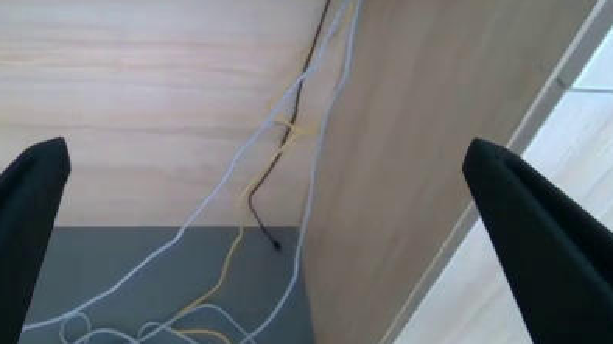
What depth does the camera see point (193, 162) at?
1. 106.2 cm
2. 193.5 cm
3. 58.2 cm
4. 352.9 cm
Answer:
1
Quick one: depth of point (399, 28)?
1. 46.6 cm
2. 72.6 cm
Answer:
2
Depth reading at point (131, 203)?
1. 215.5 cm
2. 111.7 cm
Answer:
2
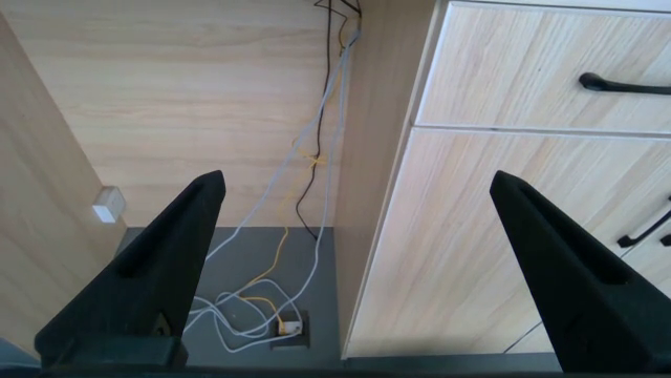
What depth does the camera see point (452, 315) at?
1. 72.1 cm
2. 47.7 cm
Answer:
1
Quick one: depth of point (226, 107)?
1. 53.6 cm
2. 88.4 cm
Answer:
2
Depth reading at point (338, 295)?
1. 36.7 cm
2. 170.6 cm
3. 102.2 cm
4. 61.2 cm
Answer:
3
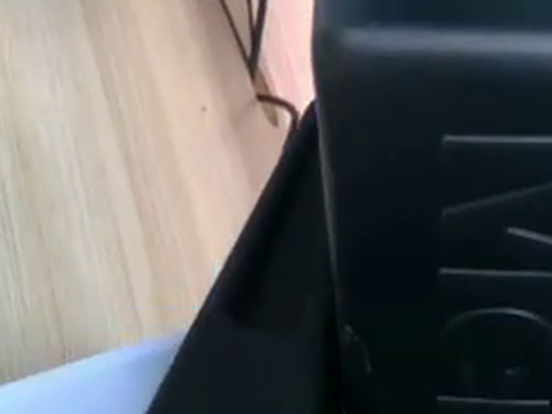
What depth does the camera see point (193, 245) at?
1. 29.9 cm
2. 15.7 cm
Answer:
1
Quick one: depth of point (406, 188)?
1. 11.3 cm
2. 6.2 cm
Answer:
2
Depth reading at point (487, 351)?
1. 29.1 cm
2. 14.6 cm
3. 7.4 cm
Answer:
3
